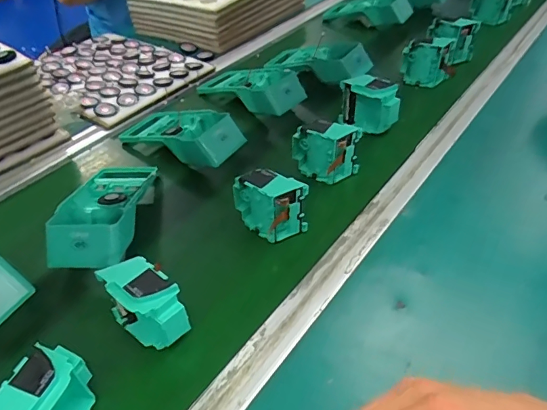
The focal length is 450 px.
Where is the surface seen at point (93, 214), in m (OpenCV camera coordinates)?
(-0.217, 0.011, 0.544)

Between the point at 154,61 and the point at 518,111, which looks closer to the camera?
the point at 518,111

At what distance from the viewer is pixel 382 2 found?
3.204 feet

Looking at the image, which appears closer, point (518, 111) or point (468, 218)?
point (468, 218)

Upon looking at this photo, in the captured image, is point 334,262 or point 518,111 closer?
point 334,262

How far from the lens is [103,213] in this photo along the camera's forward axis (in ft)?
1.784

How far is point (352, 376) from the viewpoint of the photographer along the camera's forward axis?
1.314 ft

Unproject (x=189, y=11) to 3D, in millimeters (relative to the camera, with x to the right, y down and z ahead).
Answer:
(-162, -372, 866)

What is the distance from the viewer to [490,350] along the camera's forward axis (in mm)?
416

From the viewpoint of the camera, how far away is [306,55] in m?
0.840

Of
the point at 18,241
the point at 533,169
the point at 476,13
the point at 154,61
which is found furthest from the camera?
the point at 476,13

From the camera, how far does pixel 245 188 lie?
504 mm

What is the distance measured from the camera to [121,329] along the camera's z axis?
0.437 meters

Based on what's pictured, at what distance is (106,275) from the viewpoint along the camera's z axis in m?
0.403

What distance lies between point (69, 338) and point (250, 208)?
229 millimetres

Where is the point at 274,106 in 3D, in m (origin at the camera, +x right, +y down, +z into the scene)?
(0.002, -0.153, 0.700)

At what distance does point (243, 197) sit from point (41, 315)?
0.242 meters

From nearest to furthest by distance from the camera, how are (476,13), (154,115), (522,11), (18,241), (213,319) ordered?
(213,319) → (18,241) → (154,115) → (476,13) → (522,11)

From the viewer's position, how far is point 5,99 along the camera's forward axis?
24.33 inches

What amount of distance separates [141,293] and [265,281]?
158 mm

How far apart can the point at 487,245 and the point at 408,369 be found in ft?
0.659

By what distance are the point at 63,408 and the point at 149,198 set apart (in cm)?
28.4

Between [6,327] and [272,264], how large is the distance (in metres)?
0.277
